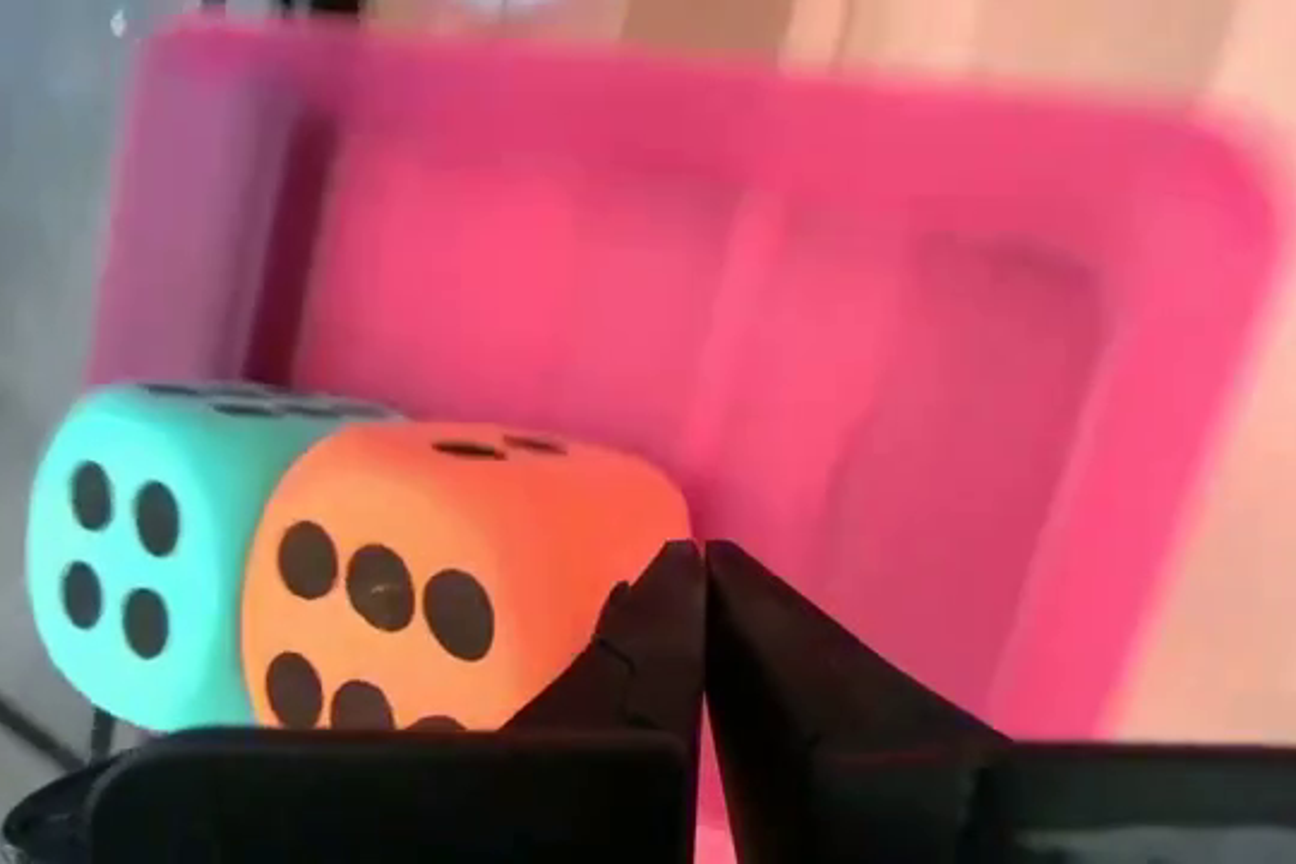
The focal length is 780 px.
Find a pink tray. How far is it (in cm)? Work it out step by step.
Pixel: (889, 298)
Opposite edges: (145, 59), (1207, 467)
Apparent span = √((1207 - 145)² + (467 - 59)²) = 1138 px
Physical span ≈ 29.5 cm
Distance = focal length × physical span / apparent span = 780 × 29.5 / 1138 = 20.2 cm
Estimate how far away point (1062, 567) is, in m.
0.173
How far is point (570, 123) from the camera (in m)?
0.216
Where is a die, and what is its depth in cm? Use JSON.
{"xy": [452, 538], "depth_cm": 13.9}
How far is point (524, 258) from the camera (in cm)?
22.7
